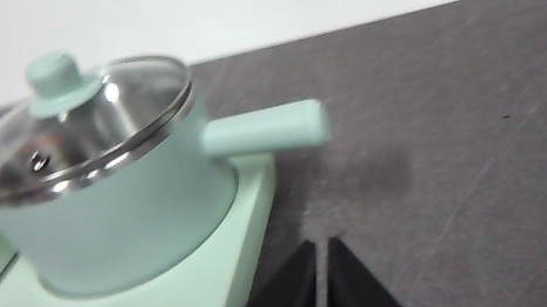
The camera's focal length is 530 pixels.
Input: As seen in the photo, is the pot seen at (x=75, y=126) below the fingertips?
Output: no
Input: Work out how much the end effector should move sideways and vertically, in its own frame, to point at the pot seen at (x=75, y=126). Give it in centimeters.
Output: left 14.7 cm, down 4.2 cm
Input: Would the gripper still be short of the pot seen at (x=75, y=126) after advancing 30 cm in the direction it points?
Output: no
